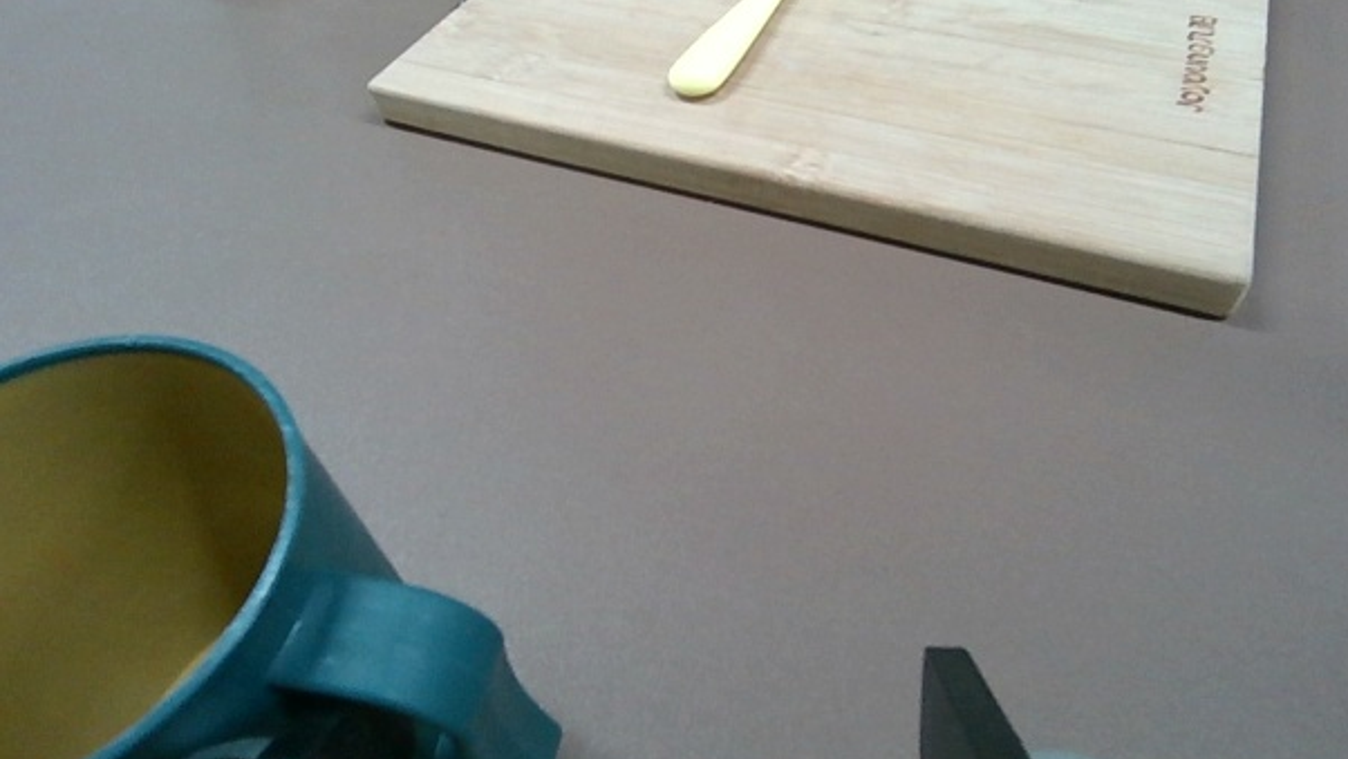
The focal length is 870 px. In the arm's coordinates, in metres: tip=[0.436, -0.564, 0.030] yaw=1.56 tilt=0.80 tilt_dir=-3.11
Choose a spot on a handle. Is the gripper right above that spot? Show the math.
Handle: at (428, 679)
Where the gripper would land: (686, 754)
Gap right in the image ≈ -0.030 m
Gap up in the image ≈ -0.013 m, ignoring height (the point only appears above the landing spot because of the viewpoint)
Image right, in the arm's axes = (cos(yaw), sin(yaw)) = (cos(1.56), sin(1.56)) = (0.011, 1.000)
Image up, in the arm's axes = (-sin(yaw), cos(yaw)) = (-1.000, 0.011)
Move = gap right × image right + gap up × image up = -0.030 × (0.011, 1.000) + (-0.013) × (-1.000, 0.011) = (0.013, -0.030) m
Goal = tip + move = (0.436, -0.564) + (0.013, -0.030) = (0.449, -0.594) m
Distance to move = √(0.013² + (-0.030)²) = 0.033 m
Lined up (within 0.02 m)? 0.033 ≥ 0.02, so no
